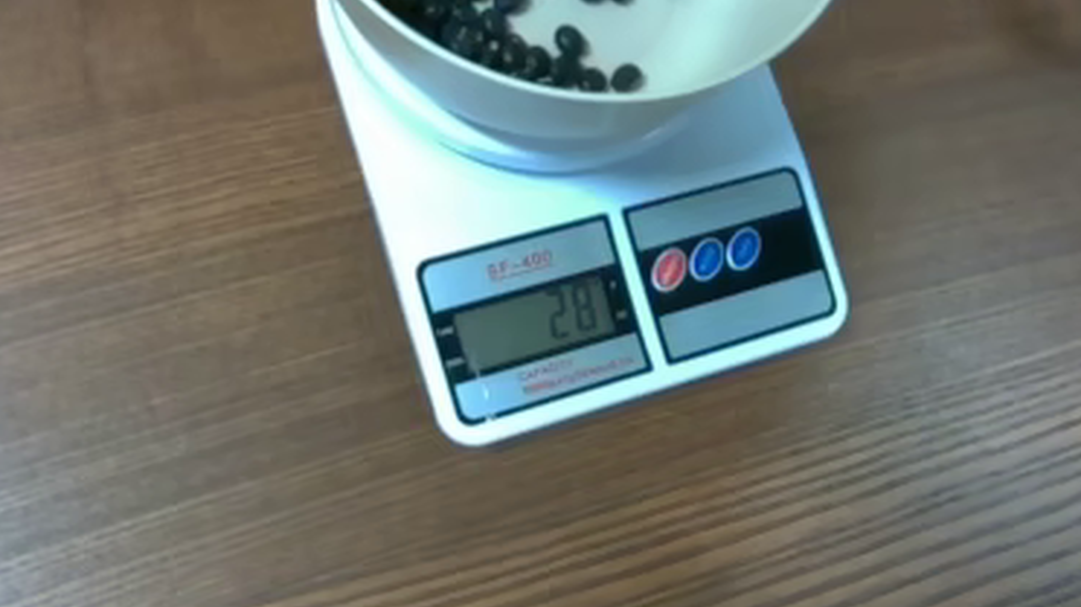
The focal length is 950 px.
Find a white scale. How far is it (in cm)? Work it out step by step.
Position in the image: (611, 274)
Edges: (378, 217), (779, 99)
Size in the image = √((779 - 378)² + (217 - 99)²) = 418 px
Real size ≈ 15.0 cm
Depth = focal length · real size / size in the image = 950 · 15.0 / 418 = 34.1 cm
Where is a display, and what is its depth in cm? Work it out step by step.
Position in the image: (544, 320)
Edges: (462, 346), (609, 303)
Size in the image = √((609 - 462)² + (346 - 303)²) = 153 px
Real size ≈ 5.2 cm
Depth = focal length · real size / size in the image = 950 · 5.2 / 153 = 32.3 cm
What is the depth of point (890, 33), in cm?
38.4
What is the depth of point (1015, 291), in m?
0.370
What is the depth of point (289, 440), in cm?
30.9
